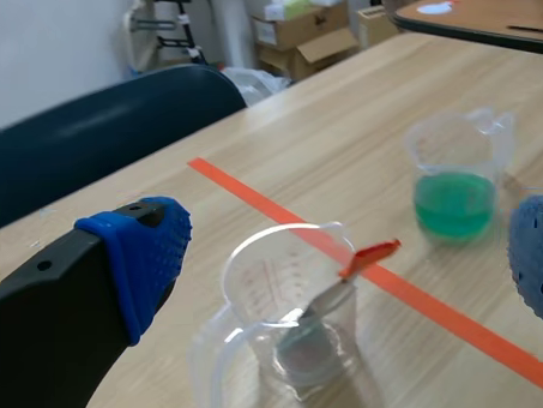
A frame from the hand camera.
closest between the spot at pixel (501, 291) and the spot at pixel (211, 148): The spot at pixel (501, 291).
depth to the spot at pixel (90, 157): 66.3 cm.
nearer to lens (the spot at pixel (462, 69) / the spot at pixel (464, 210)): The spot at pixel (464, 210).
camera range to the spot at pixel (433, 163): 45.8 cm.
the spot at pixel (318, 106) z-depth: 69.7 cm.
